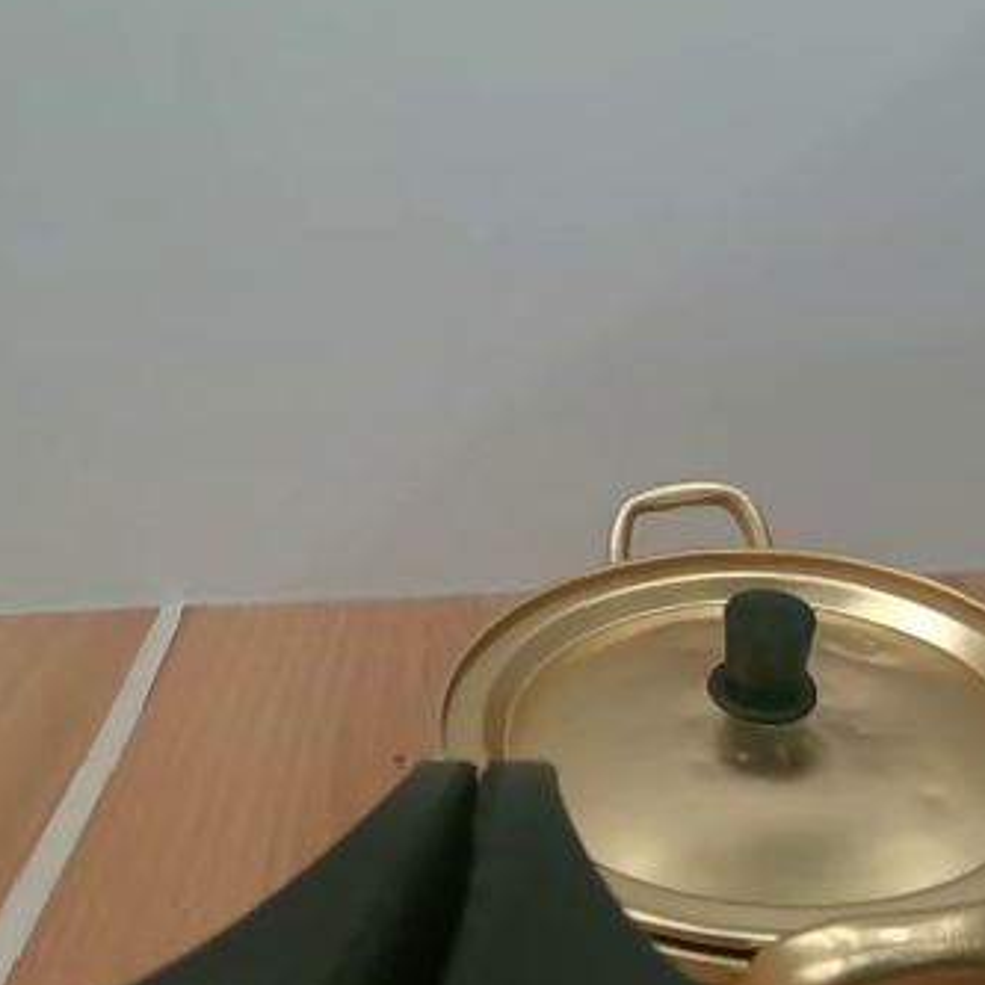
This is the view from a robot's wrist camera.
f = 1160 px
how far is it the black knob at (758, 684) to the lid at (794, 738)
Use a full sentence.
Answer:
The segment joining the black knob at (758, 684) and the lid at (794, 738) has a length of 1.6 centimetres.
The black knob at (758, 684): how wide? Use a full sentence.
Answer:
The breadth of the black knob at (758, 684) is about 2.0 centimetres.
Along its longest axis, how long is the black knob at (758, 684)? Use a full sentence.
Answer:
Along its longest axis, the black knob at (758, 684) measures 3.3 centimetres.
